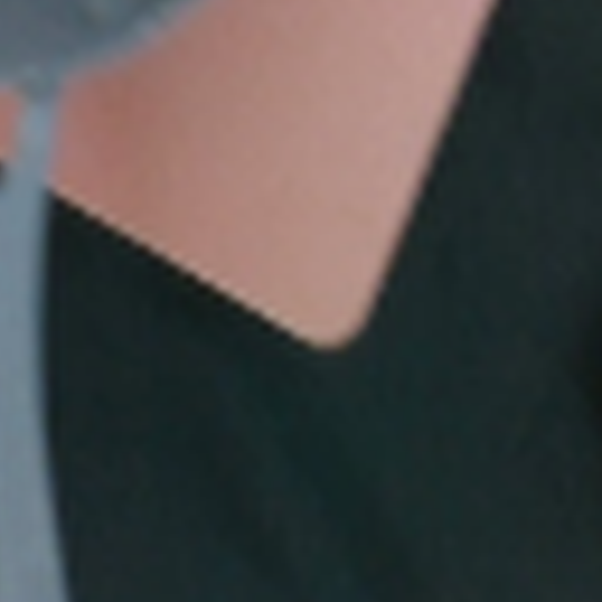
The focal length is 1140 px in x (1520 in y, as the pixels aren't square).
The image puts the point at (183, 427) at a depth of 28.8 cm.
The estimated depth of the point at (174, 540) from the camera is 29.8 cm.
Measured from the camera, the point at (550, 465) is 29.6 cm away.
The segment joining the point at (174, 540) and the point at (503, 117) has a length of 11.7 cm.
